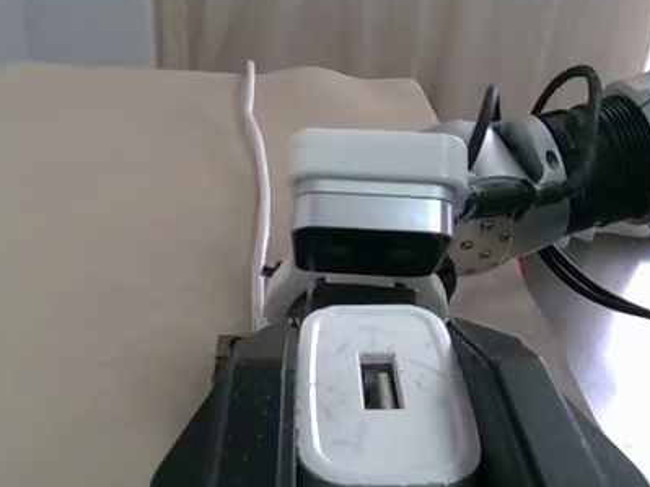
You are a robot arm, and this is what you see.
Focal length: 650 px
[request] Pick the nearer of the white charger located at [380, 422] and the spot at [624, 105].
[reply] the white charger located at [380, 422]
[request] In this picture, how far from the camera is the spot at [171, 248] in inches?
[reply] about 13.7in
[request] Am I right that the spot at [253, 290] is closer to the camera than the spot at [243, 394], or not? Yes or no?
[reply] no
